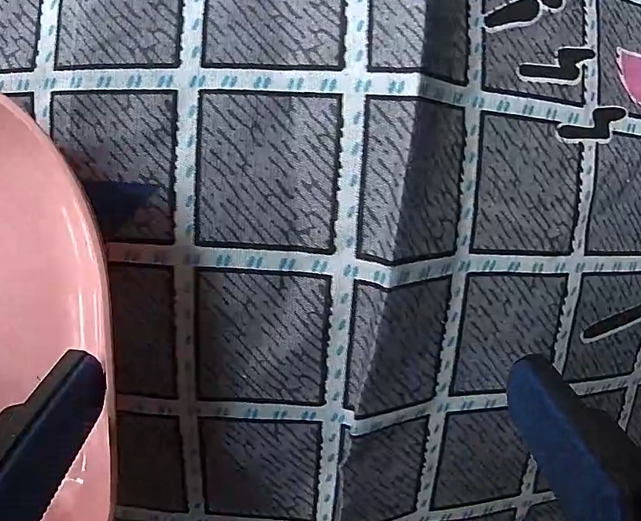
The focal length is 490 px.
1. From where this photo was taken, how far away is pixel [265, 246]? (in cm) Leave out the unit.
14.9
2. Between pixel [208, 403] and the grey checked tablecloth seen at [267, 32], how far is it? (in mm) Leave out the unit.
122
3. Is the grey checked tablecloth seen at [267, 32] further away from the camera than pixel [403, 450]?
no
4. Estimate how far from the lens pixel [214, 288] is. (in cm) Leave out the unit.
15.0
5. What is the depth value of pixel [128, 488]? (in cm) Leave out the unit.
16.5
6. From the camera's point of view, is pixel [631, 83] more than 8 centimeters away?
yes
